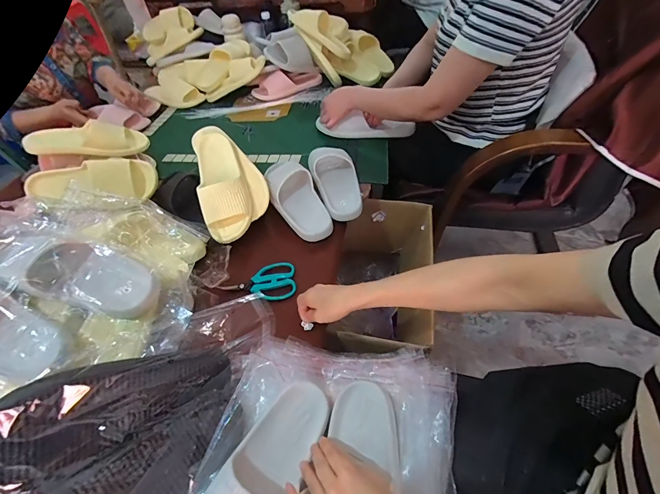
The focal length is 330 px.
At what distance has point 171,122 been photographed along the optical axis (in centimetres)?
118.8

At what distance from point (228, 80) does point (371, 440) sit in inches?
50.11

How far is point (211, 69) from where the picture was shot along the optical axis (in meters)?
1.261

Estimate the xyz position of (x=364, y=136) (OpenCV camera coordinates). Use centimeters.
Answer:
(10.6, -33.6, 99.5)

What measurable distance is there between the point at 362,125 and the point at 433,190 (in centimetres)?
28.6

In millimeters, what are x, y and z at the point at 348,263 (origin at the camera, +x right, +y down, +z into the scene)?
(59, 54, 1056)

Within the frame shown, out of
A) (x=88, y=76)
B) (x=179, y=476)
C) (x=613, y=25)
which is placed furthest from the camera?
(x=88, y=76)

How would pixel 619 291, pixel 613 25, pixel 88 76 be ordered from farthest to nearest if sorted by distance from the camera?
pixel 88 76, pixel 613 25, pixel 619 291

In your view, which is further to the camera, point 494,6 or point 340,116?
point 340,116

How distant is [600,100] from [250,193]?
2.683 ft

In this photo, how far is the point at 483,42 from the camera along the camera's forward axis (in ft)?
2.166

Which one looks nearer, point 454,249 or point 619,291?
point 619,291

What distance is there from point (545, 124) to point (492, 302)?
0.666 m

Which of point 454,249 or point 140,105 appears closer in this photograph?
point 140,105

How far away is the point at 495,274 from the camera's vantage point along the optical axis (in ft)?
1.244

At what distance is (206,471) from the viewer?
0.425 meters

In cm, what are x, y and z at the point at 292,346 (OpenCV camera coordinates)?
(-6.2, 16.6, 54.6)

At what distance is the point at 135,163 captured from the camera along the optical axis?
2.545 feet

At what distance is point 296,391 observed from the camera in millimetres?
485

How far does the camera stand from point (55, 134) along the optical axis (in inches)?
31.00

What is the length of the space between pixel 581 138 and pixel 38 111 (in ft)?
5.341

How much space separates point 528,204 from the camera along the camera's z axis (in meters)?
0.849

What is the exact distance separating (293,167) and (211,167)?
187 mm
